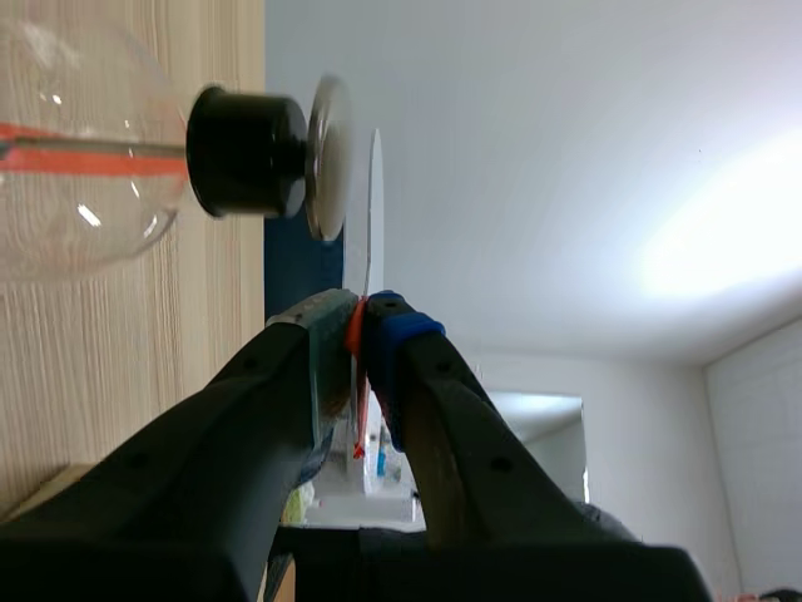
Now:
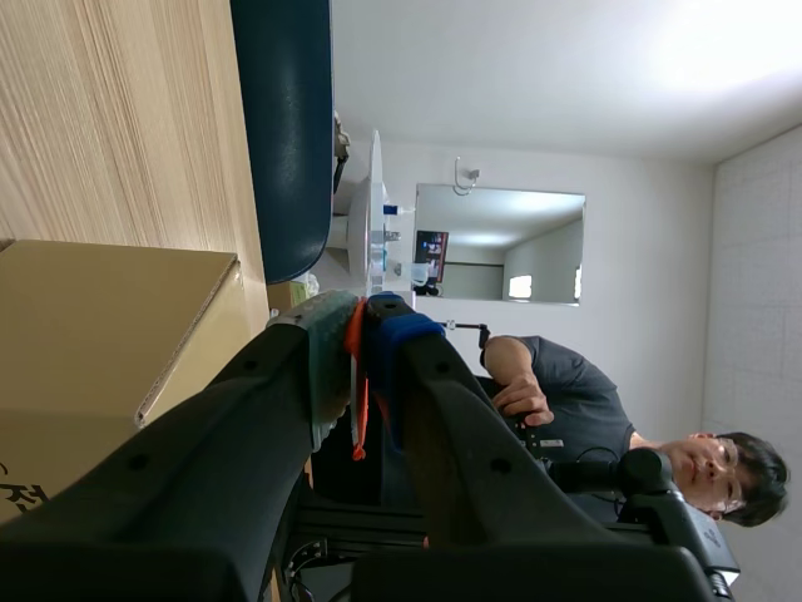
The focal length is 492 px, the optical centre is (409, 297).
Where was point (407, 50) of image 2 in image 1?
[409, 269]
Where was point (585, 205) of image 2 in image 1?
[583, 406]
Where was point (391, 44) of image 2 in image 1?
[395, 264]
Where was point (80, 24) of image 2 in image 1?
[157, 282]
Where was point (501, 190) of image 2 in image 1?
[500, 391]
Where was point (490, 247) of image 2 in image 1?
hidden
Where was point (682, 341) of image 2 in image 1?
[709, 556]
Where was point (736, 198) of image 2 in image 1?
[731, 399]
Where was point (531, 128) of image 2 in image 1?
[525, 334]
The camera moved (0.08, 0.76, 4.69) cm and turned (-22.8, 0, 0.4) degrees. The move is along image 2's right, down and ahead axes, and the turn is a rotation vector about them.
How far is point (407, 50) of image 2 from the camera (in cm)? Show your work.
In image 1: (409, 269)
Lens distortion: small
Corrected for the turn = (409, 269) rotated by (22.8, 0, -0.4) degrees = (408, 56)
Parallax in y = 56 - 50 = 6 px, too small to triangulate
Depth ≈ 171.7 cm
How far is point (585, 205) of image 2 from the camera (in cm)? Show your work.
In image 1: (583, 406)
Lens distortion: small
Corrected for the turn = (583, 406) rotated by (22.8, 0, -0.4) degrees = (582, 206)
Parallax in x = 582 - 585 = -3 px, too small to triangulate
Depth ≈ 251.7 cm
